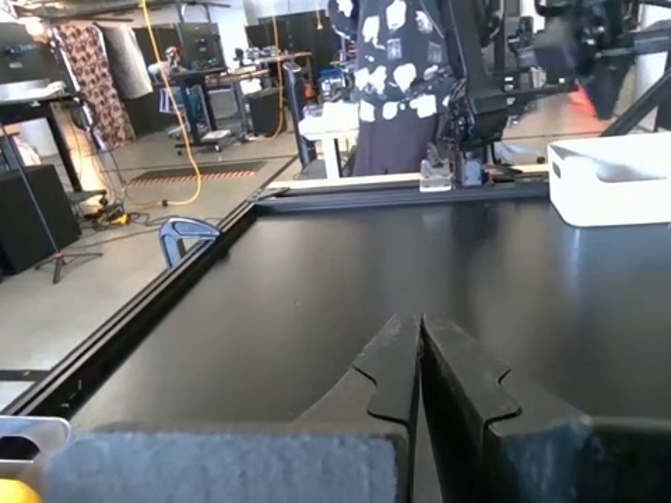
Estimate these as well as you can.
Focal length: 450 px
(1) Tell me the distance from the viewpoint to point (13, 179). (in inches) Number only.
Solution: 122.2
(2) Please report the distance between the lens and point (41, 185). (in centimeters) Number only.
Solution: 328.2
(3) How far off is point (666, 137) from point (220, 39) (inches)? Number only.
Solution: 179.3
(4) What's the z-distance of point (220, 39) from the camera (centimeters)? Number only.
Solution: 444.5
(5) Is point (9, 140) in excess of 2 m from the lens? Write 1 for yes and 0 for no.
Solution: 1
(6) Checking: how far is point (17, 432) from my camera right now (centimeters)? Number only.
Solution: 25.4
